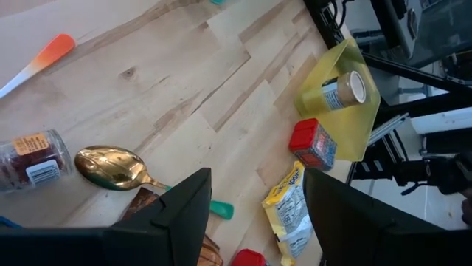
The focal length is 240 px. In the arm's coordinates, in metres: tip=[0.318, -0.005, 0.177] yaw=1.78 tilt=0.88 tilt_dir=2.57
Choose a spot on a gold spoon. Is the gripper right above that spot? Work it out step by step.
Gold spoon: at (110, 169)
Going straight down, the gripper lands at: (135, 184)
Error right in the picture: about -0.025 m
Error up in the picture: about 0.013 m
Picture right, in the arm's axes = (cos(yaw), sin(yaw)) = (cos(1.78), sin(1.78)) = (-0.208, 0.978)
Picture up, in the arm's axes = (-sin(yaw), cos(yaw)) = (-0.978, -0.208)
Move = error right * picture right + error up * picture up = -0.025 * (-0.208, 0.978) + 0.013 * (-0.978, -0.208) = (-0.008, -0.027) m
Target = tip + move = (0.318, -0.005) + (-0.008, -0.027) = (0.310, -0.032) m
Length of the move = sqrt((-0.008)^2 + (-0.027)^2) = 0.028 m
Lined up (within 0.02 m)? 0.028 >= 0.02, so no
